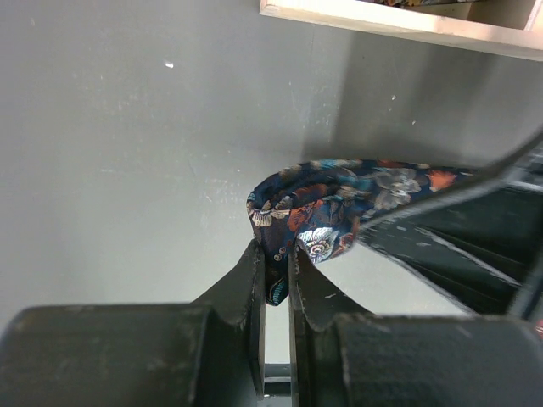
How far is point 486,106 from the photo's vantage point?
205 millimetres

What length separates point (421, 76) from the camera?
0.638 ft

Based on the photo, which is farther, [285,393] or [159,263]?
[285,393]

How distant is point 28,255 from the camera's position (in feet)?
0.722

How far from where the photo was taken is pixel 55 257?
22.3cm

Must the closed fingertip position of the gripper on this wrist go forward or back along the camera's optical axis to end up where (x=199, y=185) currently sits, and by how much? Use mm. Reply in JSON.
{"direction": "forward", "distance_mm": 61}

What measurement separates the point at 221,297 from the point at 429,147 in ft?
0.598

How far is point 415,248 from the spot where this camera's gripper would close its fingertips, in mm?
69

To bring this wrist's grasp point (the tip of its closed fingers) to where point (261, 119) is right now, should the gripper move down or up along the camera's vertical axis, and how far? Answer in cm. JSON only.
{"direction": "up", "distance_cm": 6.9}

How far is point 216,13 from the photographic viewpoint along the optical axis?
0.564 ft

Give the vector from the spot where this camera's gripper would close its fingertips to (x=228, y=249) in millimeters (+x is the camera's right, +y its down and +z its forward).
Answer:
(-34, 13, 83)

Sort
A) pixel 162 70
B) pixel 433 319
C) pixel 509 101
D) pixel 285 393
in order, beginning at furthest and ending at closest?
pixel 285 393
pixel 509 101
pixel 162 70
pixel 433 319

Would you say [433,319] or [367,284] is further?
[367,284]

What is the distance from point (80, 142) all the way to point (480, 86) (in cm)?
24.3

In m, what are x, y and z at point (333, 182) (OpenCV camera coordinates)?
(0.029, -0.011, 0.167)

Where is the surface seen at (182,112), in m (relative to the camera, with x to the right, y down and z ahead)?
(-0.054, -0.053, 0.191)

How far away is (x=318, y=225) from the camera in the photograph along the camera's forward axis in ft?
0.465

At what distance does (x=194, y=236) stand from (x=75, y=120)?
0.099 m

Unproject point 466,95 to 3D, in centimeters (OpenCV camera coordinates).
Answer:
(11.7, -6.7, 20.1)

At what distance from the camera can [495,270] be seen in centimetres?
13.4

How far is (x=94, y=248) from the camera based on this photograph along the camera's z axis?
0.223m

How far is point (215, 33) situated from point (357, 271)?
186 mm

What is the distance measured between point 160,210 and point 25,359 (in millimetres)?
191

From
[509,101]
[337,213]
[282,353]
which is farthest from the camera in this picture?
[282,353]

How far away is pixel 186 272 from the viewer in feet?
0.777

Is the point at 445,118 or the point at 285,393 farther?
the point at 285,393

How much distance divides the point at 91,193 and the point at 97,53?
0.083 meters
